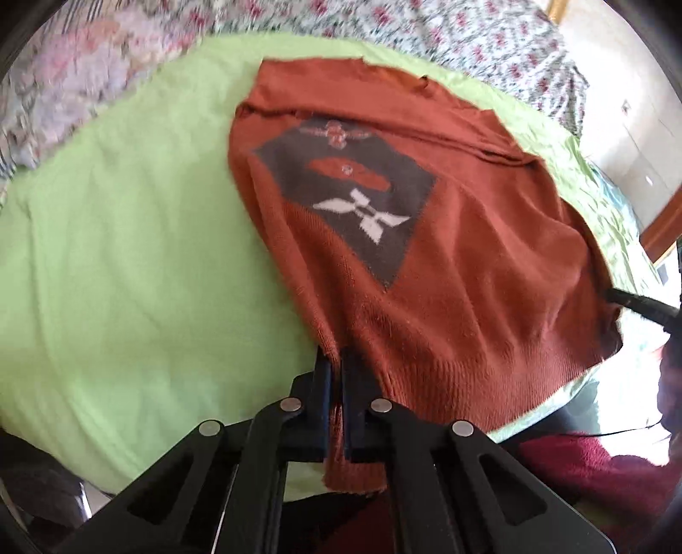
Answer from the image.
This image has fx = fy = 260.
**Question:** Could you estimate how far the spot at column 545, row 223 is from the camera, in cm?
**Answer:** The spot at column 545, row 223 sits 25.1 cm from the camera.

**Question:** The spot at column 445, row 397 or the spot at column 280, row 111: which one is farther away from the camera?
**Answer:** Given the spot at column 445, row 397 and the spot at column 280, row 111, the farther one from the lens is the spot at column 280, row 111.

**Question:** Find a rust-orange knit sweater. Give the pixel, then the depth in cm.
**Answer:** column 448, row 277, 16.8 cm

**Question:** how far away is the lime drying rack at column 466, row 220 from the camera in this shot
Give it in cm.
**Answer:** I'd need a view that shows the lime drying rack, and this one doesn't.

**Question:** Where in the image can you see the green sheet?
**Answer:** column 127, row 256

